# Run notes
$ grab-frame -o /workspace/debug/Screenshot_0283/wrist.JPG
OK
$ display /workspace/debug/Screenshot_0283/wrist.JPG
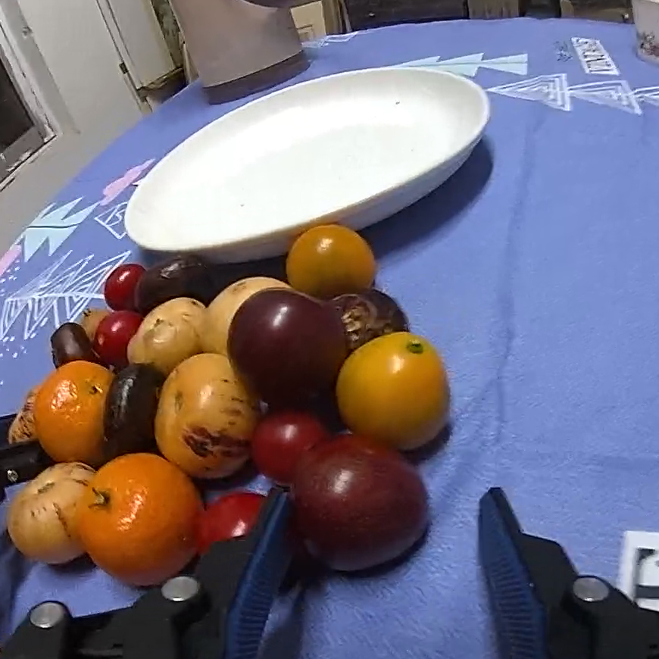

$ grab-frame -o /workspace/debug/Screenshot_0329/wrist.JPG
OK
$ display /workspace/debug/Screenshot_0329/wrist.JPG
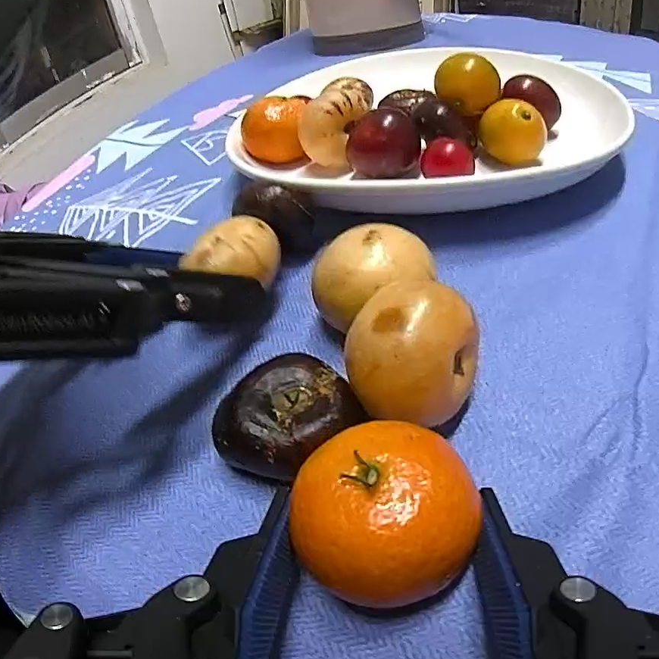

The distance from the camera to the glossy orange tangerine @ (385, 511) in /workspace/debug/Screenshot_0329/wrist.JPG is 91 mm.
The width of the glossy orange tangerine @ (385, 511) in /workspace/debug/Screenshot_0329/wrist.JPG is 43 mm.
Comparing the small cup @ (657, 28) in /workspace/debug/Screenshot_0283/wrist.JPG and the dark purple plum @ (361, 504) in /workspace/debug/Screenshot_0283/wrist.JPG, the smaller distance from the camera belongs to the dark purple plum.
